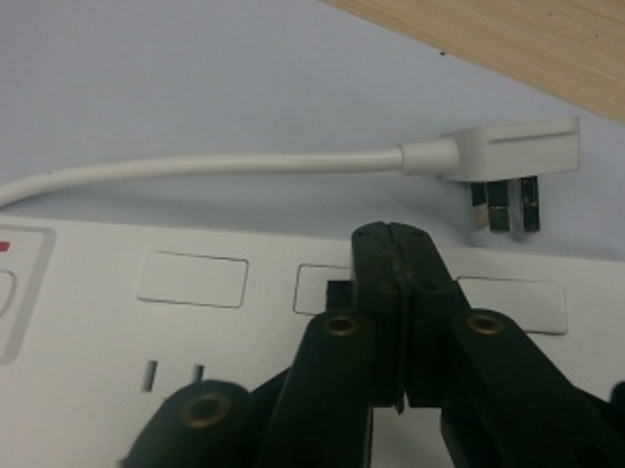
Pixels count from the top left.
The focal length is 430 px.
(1) Figure out whether pixel (x=219, y=49) or the spot at (x=192, y=281) is nearer the camera.
Solution: The spot at (x=192, y=281) sits closer.
(2) Distance, pixel (x=143, y=348) to the spot at (x=192, y=281) (inches)?
Solution: Roughly 0.8 inches in a straight line.
(3) Which one is closer up, pixel (x=280, y=145) or the plug at (x=500, y=162)?
Solution: It looks like the plug at (x=500, y=162) is nearer.
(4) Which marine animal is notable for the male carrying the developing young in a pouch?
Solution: The male seahorse carries the developing young in a pouch.
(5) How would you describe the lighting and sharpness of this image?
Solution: Dim and slightly soft
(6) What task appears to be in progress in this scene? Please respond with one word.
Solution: Plugging
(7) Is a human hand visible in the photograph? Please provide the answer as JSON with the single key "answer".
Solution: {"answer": "no"}
(8) Is the separation between pixel (x=141, y=414) and the camera under 10 inches? True or false?
Solution: True.
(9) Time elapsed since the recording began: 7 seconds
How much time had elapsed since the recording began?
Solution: 7 seconds
